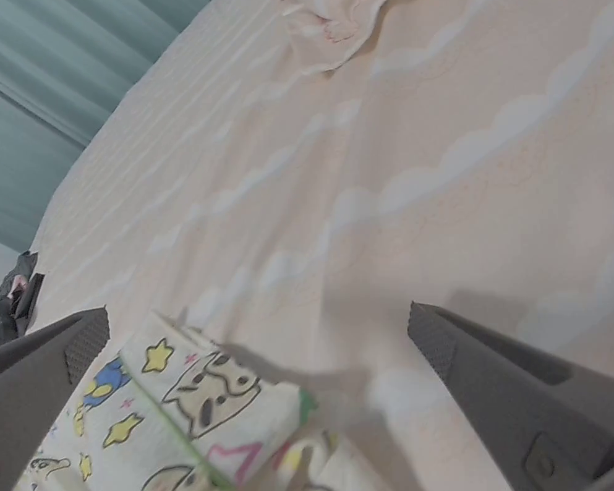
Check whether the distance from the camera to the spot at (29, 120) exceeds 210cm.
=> no
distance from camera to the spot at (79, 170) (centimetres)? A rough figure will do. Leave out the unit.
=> 98
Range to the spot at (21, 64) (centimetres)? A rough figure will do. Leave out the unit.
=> 97
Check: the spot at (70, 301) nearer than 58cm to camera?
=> yes
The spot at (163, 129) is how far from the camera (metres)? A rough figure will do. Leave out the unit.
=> 0.42
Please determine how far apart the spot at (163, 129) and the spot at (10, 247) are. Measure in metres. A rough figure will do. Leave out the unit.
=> 2.69
